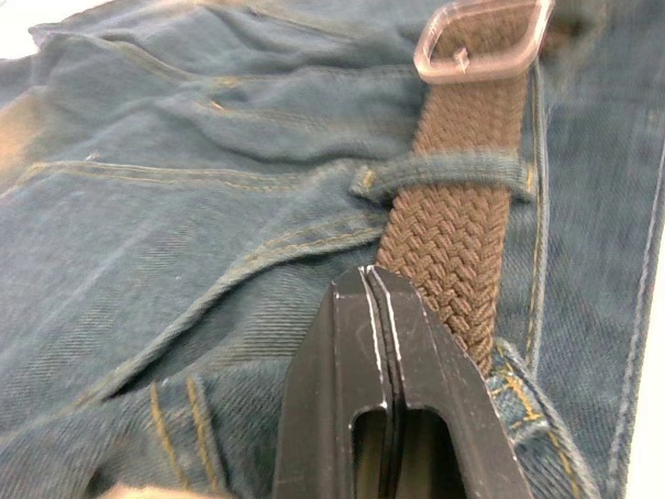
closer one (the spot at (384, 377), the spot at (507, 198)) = The spot at (384, 377).
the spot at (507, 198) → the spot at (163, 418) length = 9.8 centimetres.
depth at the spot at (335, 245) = 12.7 centimetres.
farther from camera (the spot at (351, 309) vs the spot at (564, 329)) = The spot at (564, 329).
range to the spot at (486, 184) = 11.2 centimetres.
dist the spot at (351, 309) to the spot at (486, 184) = 6.0 centimetres.
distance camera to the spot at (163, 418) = 9.0 centimetres.
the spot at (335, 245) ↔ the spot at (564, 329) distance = 6.3 centimetres.
